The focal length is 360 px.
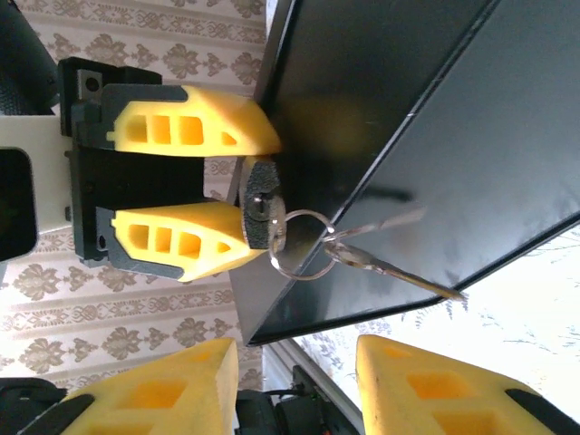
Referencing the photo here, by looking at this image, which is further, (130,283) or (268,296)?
(130,283)

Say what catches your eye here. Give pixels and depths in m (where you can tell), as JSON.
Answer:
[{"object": "padlock", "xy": [258, 203], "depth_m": 0.121}, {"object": "key ring", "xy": [300, 246]}]

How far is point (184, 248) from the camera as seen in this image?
142mm

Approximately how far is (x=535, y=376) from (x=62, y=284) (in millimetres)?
728

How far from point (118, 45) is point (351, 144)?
726mm

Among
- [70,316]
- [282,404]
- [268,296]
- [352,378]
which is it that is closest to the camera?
[268,296]

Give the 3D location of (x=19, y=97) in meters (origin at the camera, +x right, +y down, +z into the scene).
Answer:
(-0.147, -0.064, 0.188)

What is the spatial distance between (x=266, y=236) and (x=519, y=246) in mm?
178

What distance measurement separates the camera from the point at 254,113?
141mm

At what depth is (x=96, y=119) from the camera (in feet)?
0.465

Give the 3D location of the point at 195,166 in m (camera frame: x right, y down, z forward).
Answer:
(-0.054, -0.028, 0.196)

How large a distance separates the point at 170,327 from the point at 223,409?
2.403 feet

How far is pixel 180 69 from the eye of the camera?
0.710m

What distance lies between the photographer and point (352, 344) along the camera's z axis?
439 millimetres

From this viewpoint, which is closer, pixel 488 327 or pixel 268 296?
pixel 268 296

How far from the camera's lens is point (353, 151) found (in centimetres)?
10.2

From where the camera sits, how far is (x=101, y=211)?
6.01 inches

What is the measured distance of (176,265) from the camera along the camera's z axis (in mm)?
143
